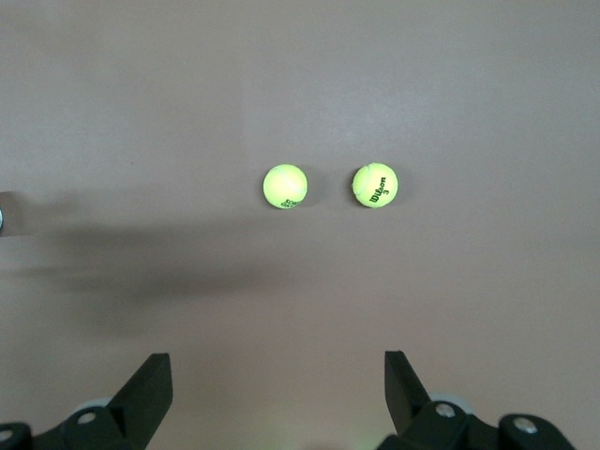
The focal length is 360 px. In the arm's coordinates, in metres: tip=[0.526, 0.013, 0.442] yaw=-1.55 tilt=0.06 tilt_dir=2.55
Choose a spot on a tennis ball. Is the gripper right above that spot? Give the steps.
Tennis ball: pixel (284, 187)
Spot straight below the gripper: (302, 218)
Error right in the picture ≈ -0.024 m
Error up in the picture ≈ 0.056 m
Picture right, in the arm's axes = (cos(yaw), sin(yaw)) = (cos(-1.55), sin(-1.55)) = (0.021, -1.000)
Picture up, in the arm's axes = (-sin(yaw), cos(yaw)) = (1.000, 0.021)
Move = error right × picture right + error up × picture up = -0.024 × (0.021, -1.000) + 0.056 × (1.000, 0.021) = (0.055, 0.025) m
New position = tip + move = (0.526, 0.013) + (0.055, 0.025) = (0.581, 0.038) m
Distance to move = √(0.055² + 0.025²) = 0.060 m
Lined up (within 0.02 m)? 0.060 ≥ 0.02, so no
